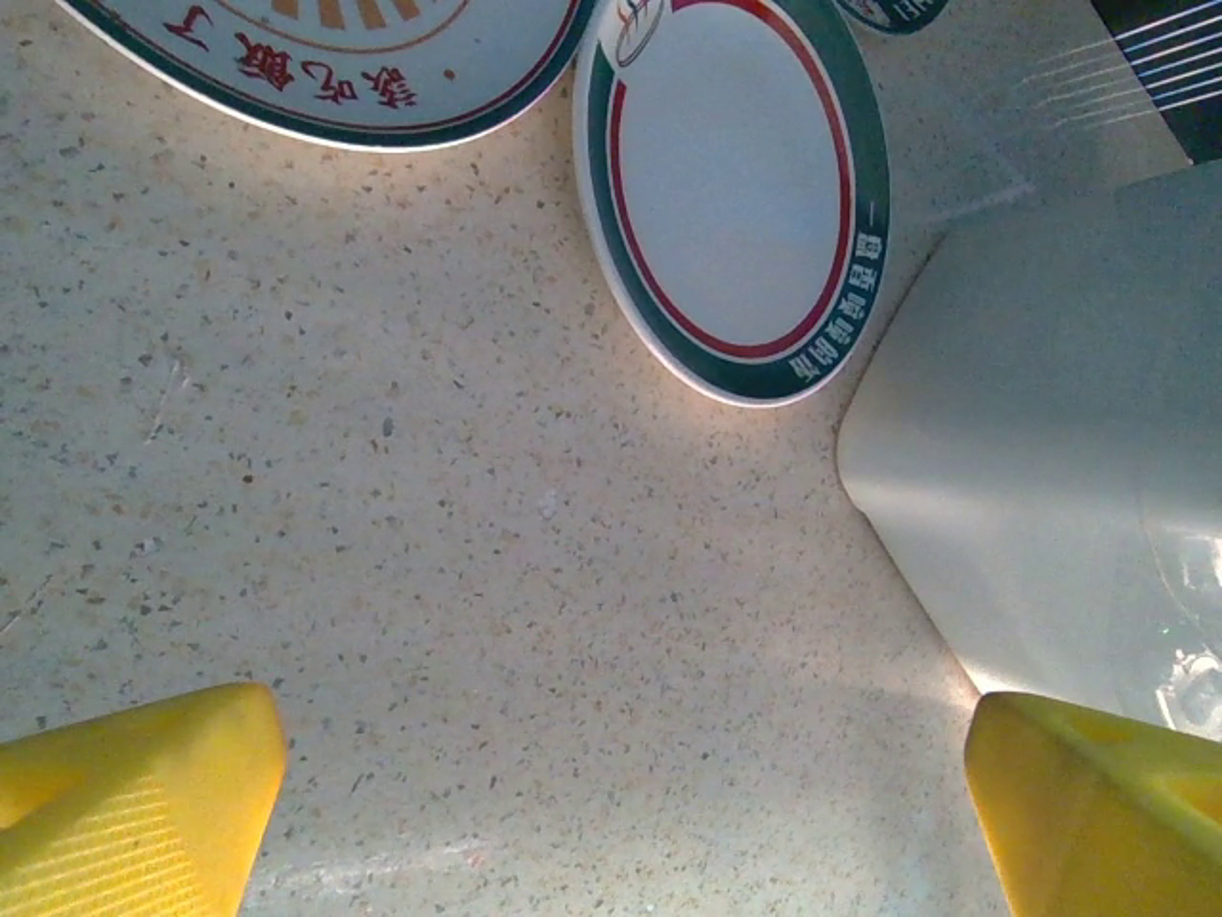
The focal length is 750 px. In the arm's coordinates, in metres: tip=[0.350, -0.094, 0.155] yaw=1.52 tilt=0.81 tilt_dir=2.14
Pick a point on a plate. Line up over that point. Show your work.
Plate: at (732, 151)
Going straight down, the gripper lands at: (282, 567)
Gap right in the picture ≈ 0.174 m
Gap up in the picture ≈ 0.152 m
Picture right, in the arm's axes = (cos(yaw), sin(yaw)) = (cos(1.52), sin(1.52)) = (0.051, 0.999)
Picture up, in the arm's axes = (-sin(yaw), cos(yaw)) = (-0.999, 0.051)
Move = gap right · picture right + gap up · picture up = 0.174 · (0.051, 0.999) + 0.152 · (-0.999, 0.051) = (-0.143, 0.182) m
Goal = tip + move = (0.350, -0.094) + (-0.143, 0.182) = (0.207, 0.088) m
Distance to move = √((-0.143)² + 0.182²) = 0.231 m
Lined up already (within 0.02 m)? 0.231 ≥ 0.02, so no
